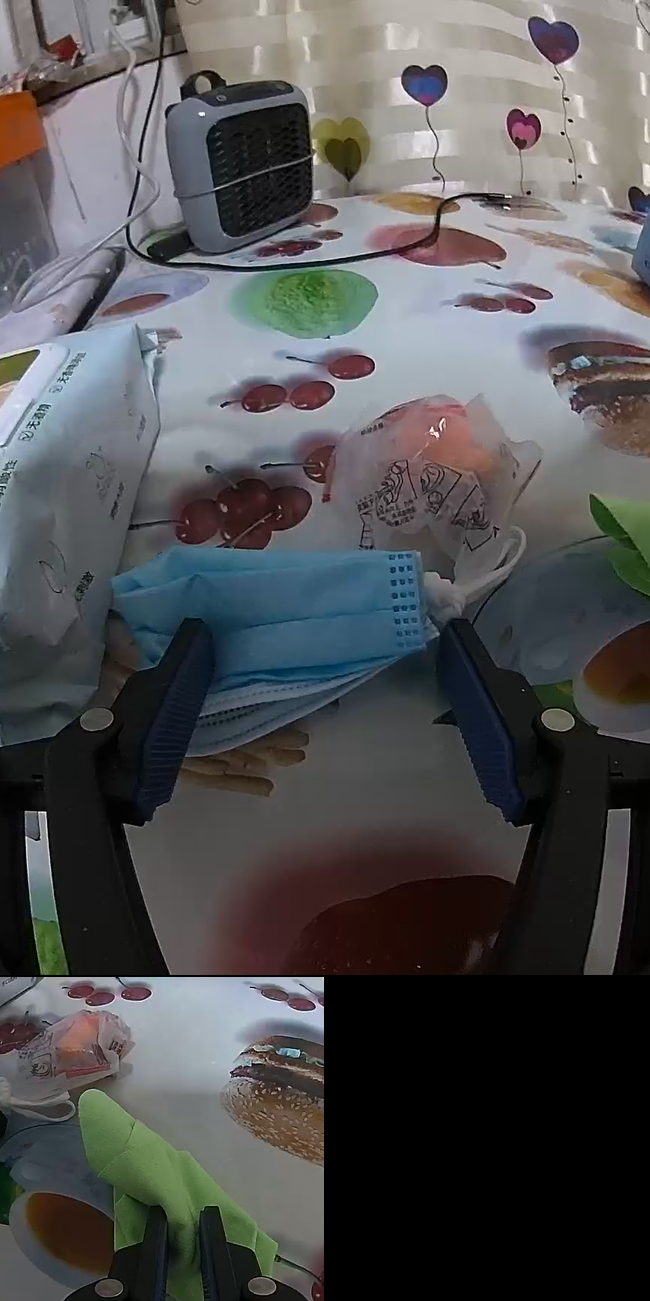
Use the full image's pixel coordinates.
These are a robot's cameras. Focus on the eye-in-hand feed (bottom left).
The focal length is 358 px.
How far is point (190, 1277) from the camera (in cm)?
11.5
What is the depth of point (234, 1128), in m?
0.158
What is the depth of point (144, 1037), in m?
0.200
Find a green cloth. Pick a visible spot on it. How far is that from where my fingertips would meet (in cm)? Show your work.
Where the fingertips would meet: pixel (182, 1227), depth ≈ 12.9 cm
Green cloth: pixel (146, 1169), depth ≈ 11.6 cm
Forward = object depth - fingertip depth = 11.6 - 12.9 = -1.3 cm
Right of the fingertips ≈ -1.2 cm
Down from the fingertips ≈ -2.3 cm
Straight-line distance = sqrt(forward^2 + right^2 + down^2) = sqrt((-1.3)^2 + (-1.2)^2 + (-2.3)^2) = 2.9 cm
